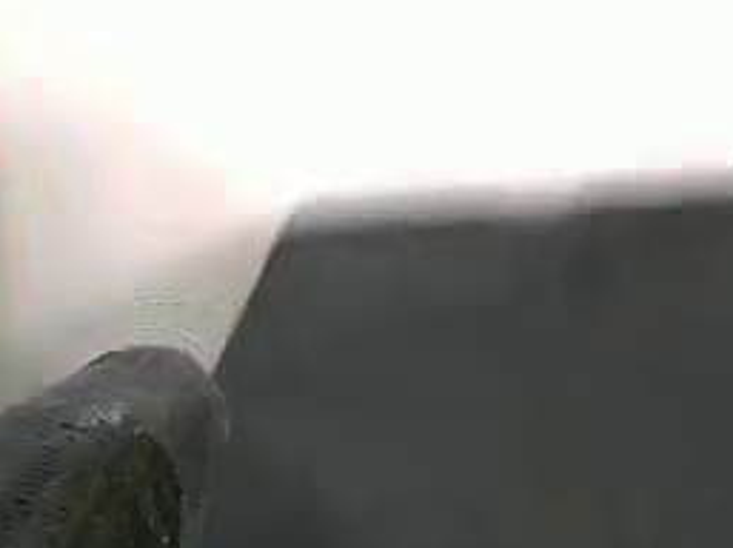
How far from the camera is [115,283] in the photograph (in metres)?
0.862

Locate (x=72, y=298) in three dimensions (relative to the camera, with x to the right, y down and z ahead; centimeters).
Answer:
(-20.9, 1.8, 87.0)

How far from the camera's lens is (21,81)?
0.827 meters

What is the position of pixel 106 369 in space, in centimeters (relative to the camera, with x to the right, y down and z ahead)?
(-2.0, 0.7, 9.3)

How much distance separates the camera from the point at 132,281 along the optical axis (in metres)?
0.859

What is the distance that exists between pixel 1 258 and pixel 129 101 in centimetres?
15.3

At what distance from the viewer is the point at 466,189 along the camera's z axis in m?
0.795

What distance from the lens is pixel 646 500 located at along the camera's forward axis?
1.443 ft

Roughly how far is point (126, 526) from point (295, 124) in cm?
73.3

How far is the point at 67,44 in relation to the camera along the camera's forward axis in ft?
2.671

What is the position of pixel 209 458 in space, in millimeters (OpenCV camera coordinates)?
(-13, 15, 98)

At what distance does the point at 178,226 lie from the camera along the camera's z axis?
0.841 meters

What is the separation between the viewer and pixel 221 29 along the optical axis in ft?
2.598

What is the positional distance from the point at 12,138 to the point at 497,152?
33.6 centimetres

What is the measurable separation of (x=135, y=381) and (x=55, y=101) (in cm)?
77.2

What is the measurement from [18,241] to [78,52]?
14.4cm

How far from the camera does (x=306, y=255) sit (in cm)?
79.3
